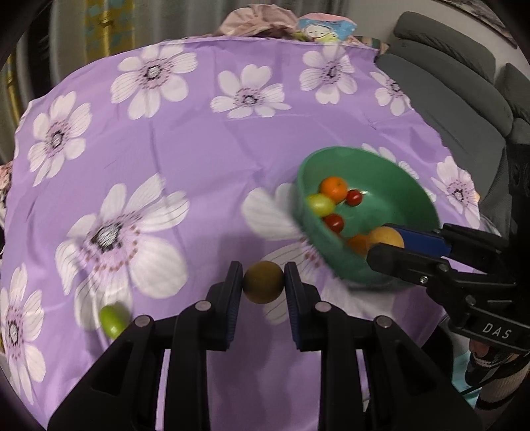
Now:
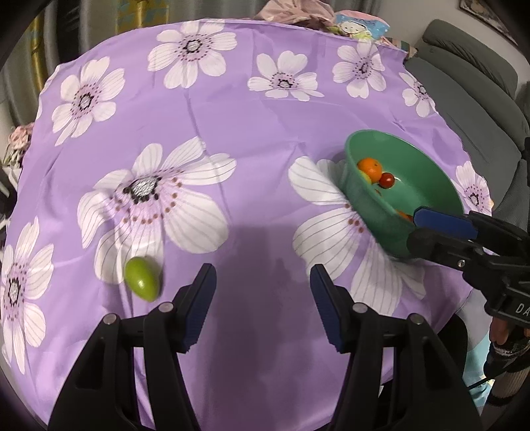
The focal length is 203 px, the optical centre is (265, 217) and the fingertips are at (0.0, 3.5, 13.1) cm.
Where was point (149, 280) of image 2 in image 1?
[119, 326]
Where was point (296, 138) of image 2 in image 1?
[255, 165]
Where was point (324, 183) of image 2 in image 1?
[279, 216]
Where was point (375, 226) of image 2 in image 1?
[332, 259]
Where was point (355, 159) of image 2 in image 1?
[312, 185]
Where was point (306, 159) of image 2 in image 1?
[260, 191]
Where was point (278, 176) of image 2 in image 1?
[232, 213]
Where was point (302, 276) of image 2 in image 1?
[259, 316]
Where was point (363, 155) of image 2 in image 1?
[325, 175]
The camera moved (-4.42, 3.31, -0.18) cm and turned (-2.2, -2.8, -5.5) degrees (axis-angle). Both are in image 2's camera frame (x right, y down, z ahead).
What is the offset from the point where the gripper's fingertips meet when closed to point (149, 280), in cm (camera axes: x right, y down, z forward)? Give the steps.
Match in image 1: (119, 326)
Lens distortion: too large to triangulate
Estimated depth: about 15.5 cm
Right of the camera: about -10.4 cm
Down from the camera: about 5.7 cm
From the fingertips = (right, down, depth) - fingertips = (-10.4, 5.7, 15.5) - (0.0, 3.5, 13.1) = (-10.4, 2.2, 2.4) cm
Between the fingers? no
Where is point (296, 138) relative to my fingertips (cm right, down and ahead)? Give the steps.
Match in image 1: (255, 165)
Lens distortion: too large to triangulate
Estimated depth: about 31.5 cm
Right of the camera: about 5.2 cm
Down from the camera: about -13.0 cm
From the fingertips = (right, down, depth) - fingertips = (5.2, -13.0, 31.5) - (0.0, 3.5, 13.1) = (5.2, -16.5, 18.4) cm
Between the fingers? no
